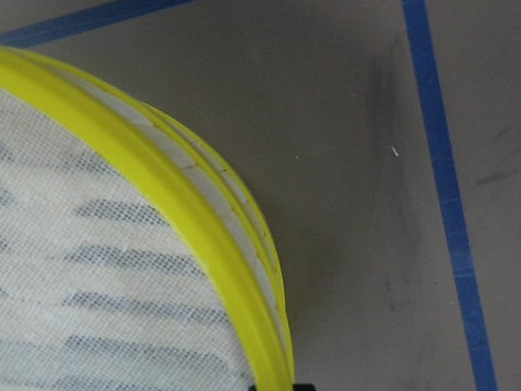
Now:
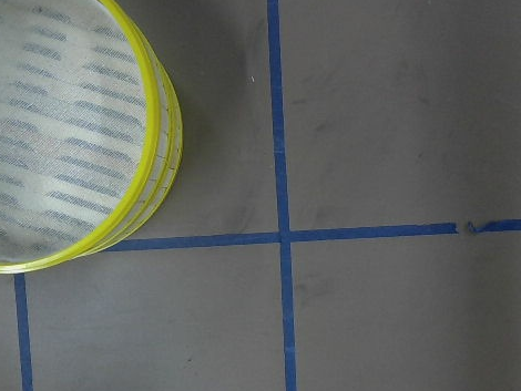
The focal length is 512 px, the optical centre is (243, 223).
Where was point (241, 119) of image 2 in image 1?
[383, 227]
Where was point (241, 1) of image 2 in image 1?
[350, 9]
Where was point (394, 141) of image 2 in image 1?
out of view
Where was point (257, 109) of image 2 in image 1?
[412, 204]
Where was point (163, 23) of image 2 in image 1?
[212, 79]
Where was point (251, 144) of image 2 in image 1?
[408, 270]
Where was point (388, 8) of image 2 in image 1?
out of view
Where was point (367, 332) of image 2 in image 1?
out of view
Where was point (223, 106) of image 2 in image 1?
[346, 210]
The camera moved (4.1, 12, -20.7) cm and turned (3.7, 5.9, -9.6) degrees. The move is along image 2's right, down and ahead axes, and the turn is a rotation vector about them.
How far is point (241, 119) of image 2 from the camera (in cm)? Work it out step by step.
Match in image 1: (383, 227)
Lens distortion: small
Without the rotation = (383, 227) rotated by (-3.7, -5.9, 9.6) degrees = (323, 278)
Shift in y = 278 − 119 = 159 px
Pixels from centre = 278 − 223 = 55 px
Depth = (focal length × move down − pixels from centre × move ahead) / shift = (512 × 12 − 55 × (-20.7)) / 159 = (6144 − (-1138.5)) / 159 = 7282.5 / 159 = 45.8 cm
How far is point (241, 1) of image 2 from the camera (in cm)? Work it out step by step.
Match in image 1: (350, 9)
Lens distortion: small
Without the rotation = (350, 9) rotated by (-3.7, -5.9, 9.6) degrees = (324, 66)
Shift in x = 324 − 241 = 83 px
Pixels from centre = 324 − 243 = 81 px
Depth = (focal length × move right − pixels from centre × move ahead) / shift = (512 × 4.1 − 81 × (-20.7)) / 83 = (2099.2 − (-1676.7)) / 83 = 3775.9 / 83 = 45.5 cm
